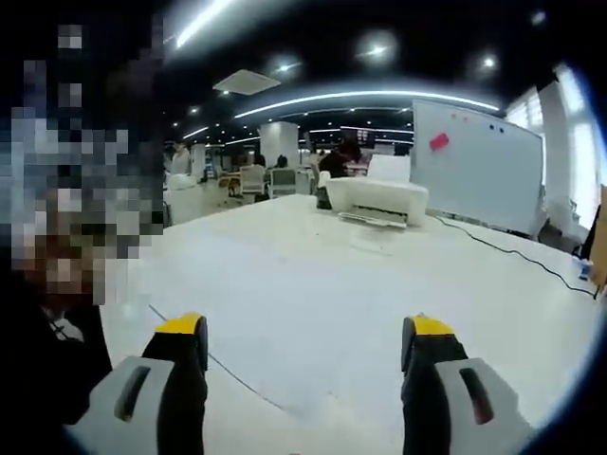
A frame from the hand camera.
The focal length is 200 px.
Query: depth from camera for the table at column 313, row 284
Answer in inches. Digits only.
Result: 14.0
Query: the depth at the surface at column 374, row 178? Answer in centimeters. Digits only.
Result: 94.2
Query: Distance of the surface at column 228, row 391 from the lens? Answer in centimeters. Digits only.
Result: 14.9
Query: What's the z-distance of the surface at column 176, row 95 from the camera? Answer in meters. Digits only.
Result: 2.683
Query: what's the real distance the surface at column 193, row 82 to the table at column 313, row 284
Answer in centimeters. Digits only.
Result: 400.6
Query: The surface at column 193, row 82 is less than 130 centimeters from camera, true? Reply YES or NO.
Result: NO
